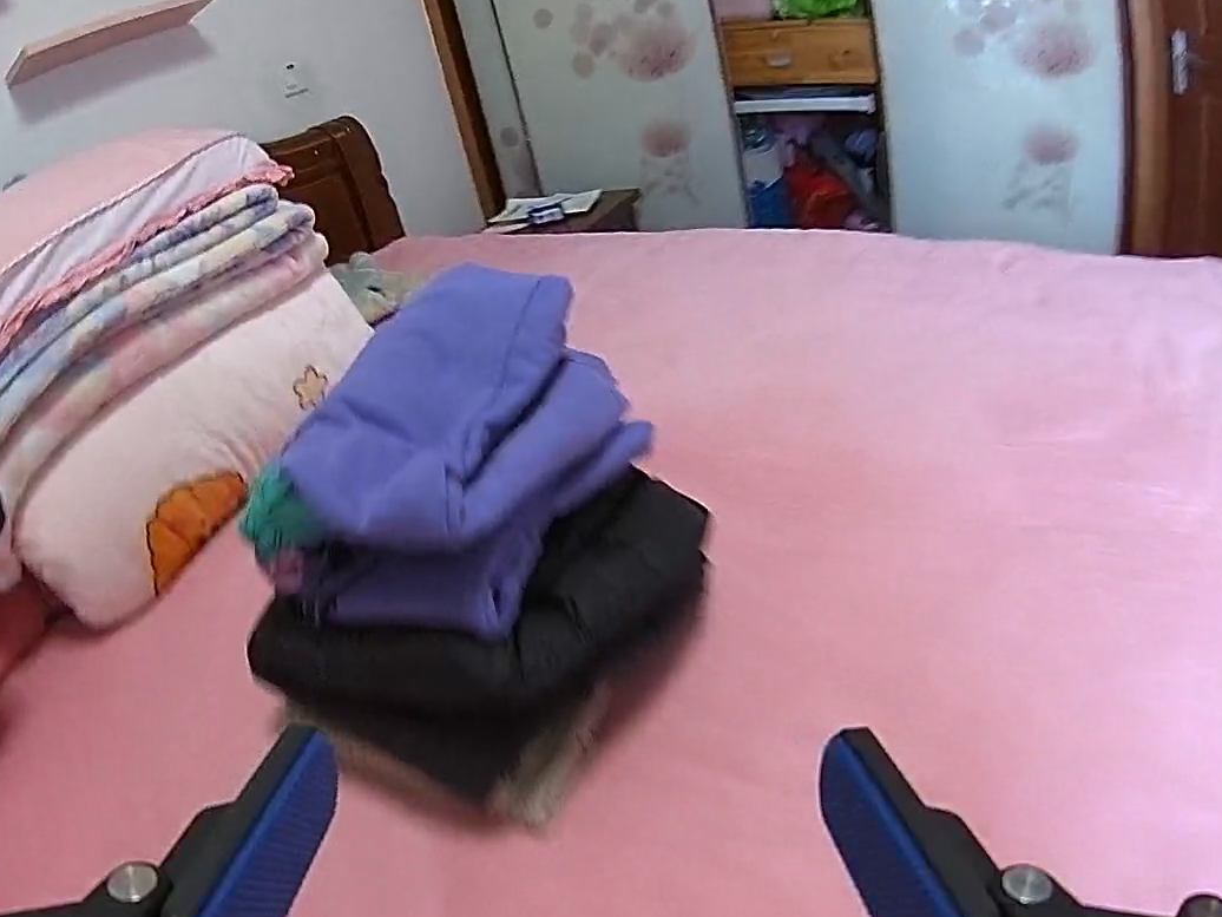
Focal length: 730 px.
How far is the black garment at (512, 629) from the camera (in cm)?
55.6
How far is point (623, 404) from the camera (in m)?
0.539
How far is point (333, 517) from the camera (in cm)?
41.3
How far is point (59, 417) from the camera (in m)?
0.674
